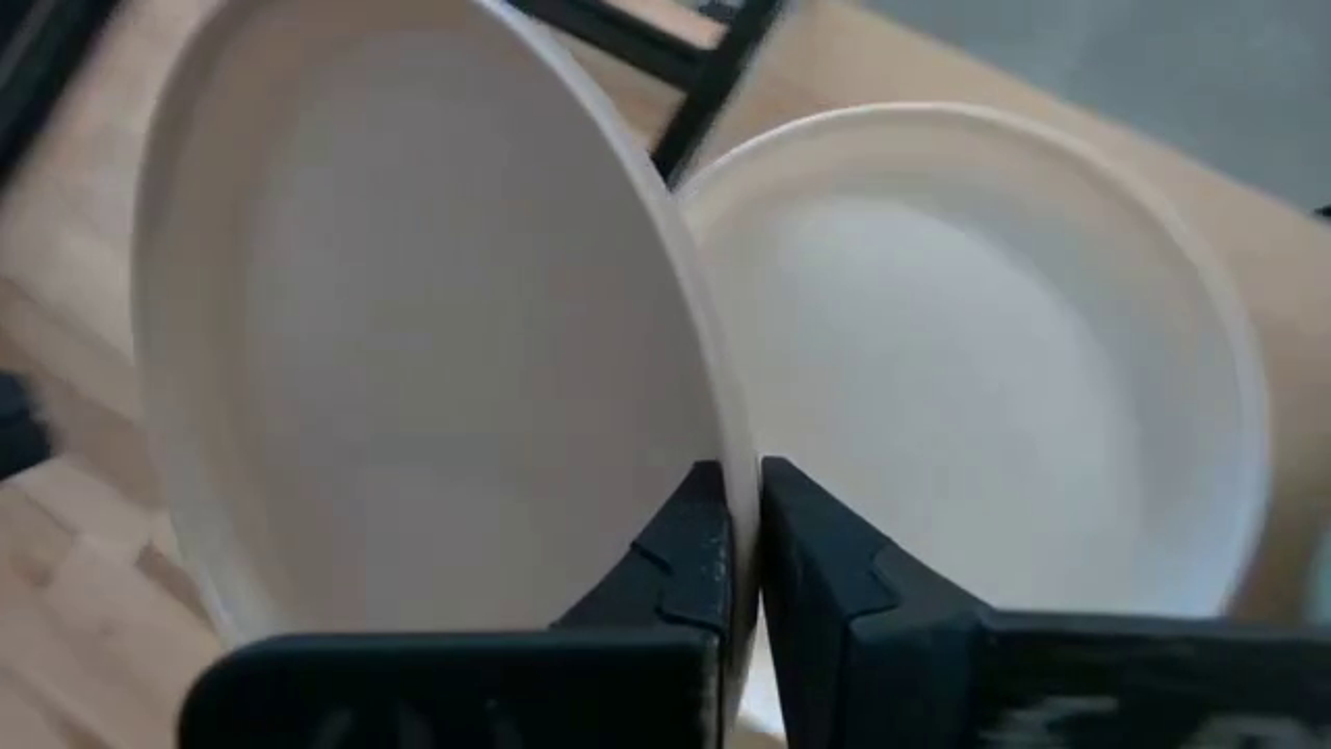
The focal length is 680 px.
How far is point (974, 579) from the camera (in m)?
0.201
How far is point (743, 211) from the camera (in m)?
0.220
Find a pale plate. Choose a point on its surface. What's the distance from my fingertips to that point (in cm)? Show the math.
Where the fingertips would meet: at (744, 492), depth ~ 10.9 cm
Pale plate: at (986, 323), depth ~ 20.8 cm
Ahead = object depth - fingertip depth = 20.8 - 10.9 = 9.9 cm
Right of the fingertips ~ 8.5 cm
Down from the fingertips ~ -3.5 cm
Straight-line distance = sqrt(ahead**2 + right**2 + down**2) = sqrt(9.9**2 + 8.5**2 + (-3.5)**2) = 13.5 cm
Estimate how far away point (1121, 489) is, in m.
0.198
